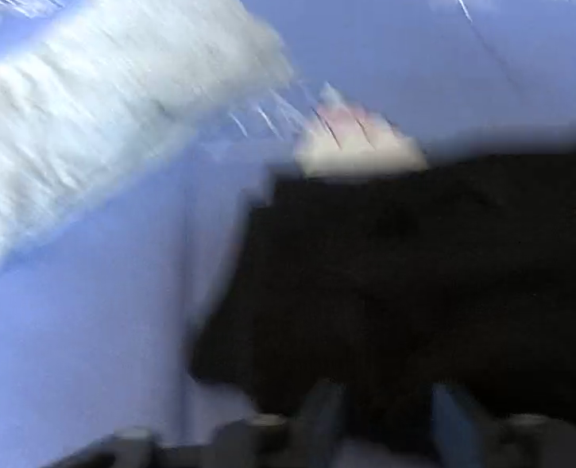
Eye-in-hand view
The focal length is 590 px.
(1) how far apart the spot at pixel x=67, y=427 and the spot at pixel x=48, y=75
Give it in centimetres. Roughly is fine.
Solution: approximately 26 centimetres
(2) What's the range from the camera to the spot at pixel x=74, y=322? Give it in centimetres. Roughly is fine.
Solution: approximately 30 centimetres
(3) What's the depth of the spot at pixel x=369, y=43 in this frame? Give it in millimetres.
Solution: approximately 516 millimetres
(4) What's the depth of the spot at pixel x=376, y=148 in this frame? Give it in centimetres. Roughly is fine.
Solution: approximately 40 centimetres
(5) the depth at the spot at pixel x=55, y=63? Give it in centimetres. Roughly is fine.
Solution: approximately 41 centimetres
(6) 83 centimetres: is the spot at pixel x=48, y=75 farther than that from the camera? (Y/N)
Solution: N
